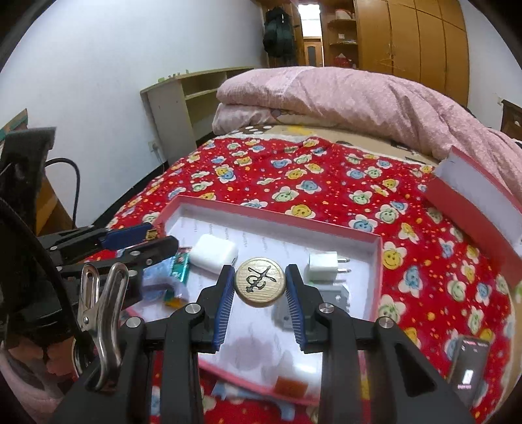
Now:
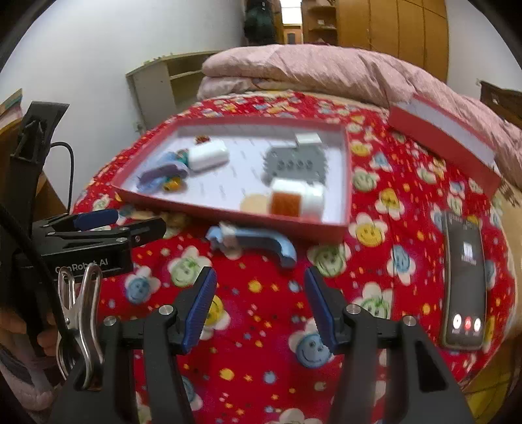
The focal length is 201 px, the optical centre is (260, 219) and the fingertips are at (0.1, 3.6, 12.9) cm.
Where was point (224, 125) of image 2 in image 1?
[233, 214]
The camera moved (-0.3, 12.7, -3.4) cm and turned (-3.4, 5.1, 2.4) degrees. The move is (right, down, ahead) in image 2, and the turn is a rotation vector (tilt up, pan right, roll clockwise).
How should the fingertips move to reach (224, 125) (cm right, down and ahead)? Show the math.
Match in image 1: (233, 214)
Lens distortion: too large to triangulate
Depth by eye ≈ 28.9 cm
Right of the camera ≈ -5.7 cm
Down from the camera ≈ -14.7 cm
Offset = (right, down, depth) − fingertips = (-5.7, -14.7, 28.9) − (0.1, 3.6, 12.9) = (-5.8, -18.3, 16.0) cm
Would the fingertips close on that exact spot? no
